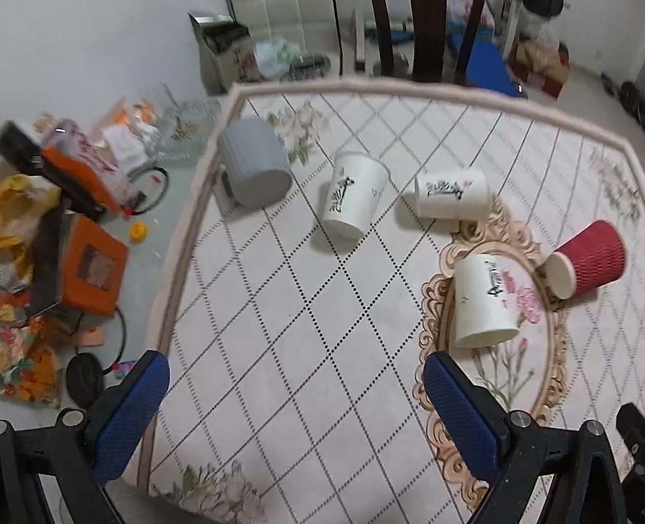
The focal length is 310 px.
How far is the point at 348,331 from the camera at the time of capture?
345mm

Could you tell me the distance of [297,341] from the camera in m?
0.346

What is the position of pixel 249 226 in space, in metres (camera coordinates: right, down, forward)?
(-0.097, -0.047, 0.408)

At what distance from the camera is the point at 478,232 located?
1.225ft

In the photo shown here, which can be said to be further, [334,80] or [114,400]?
[334,80]

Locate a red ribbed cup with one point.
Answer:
(590, 258)

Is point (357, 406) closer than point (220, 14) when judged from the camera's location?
Yes

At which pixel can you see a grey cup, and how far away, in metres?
[254,167], 0.350 metres

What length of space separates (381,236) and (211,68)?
0.896 meters

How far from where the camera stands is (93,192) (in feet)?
1.280

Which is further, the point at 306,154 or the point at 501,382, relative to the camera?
the point at 306,154

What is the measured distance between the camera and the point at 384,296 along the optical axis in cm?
35.6

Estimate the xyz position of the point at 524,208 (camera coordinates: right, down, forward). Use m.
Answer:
(0.296, -0.077, 0.379)

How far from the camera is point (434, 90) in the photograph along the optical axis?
0.477 metres

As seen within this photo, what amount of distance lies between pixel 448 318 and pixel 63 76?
0.747 meters

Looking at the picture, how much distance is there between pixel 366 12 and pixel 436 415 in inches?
90.79

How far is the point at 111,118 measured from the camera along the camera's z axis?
0.435m

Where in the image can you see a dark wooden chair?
(426, 6)

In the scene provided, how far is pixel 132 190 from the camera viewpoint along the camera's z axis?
448mm

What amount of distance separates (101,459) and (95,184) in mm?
472
